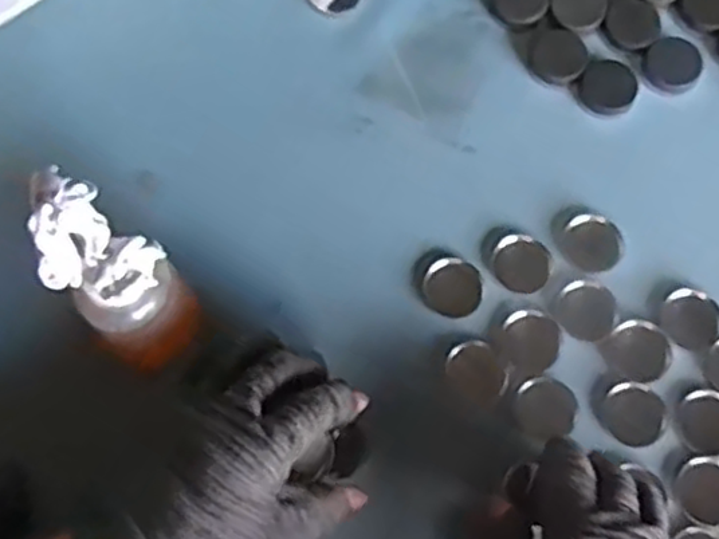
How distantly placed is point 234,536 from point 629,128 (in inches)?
12.63

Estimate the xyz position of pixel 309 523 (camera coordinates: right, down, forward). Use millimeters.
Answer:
(-24, 122, 411)

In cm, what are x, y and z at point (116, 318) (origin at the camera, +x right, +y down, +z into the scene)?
(-11.5, 2.3, 40.2)

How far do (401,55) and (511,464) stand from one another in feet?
0.828

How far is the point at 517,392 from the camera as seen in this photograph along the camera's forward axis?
1.518 ft

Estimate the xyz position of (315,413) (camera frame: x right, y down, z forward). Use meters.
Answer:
(-0.020, 0.067, 0.396)

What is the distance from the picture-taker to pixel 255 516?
1.270ft

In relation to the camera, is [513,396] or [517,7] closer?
[513,396]

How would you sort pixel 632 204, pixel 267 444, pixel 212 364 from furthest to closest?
pixel 632 204 → pixel 212 364 → pixel 267 444

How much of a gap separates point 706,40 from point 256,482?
37.0cm

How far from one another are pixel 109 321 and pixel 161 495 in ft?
0.277

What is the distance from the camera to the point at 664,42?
519 mm

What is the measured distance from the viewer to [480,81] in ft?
1.711

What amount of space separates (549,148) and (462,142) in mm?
51

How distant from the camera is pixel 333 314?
0.482 meters

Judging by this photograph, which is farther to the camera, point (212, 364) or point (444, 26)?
point (444, 26)

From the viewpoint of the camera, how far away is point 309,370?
16.48 inches

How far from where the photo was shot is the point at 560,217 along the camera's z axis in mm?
492

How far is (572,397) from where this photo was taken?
1.517 feet

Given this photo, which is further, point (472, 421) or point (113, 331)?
point (472, 421)

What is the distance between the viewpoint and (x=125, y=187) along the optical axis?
0.500 m

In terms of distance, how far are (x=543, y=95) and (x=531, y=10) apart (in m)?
0.056

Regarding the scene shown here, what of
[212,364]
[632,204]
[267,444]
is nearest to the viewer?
[267,444]
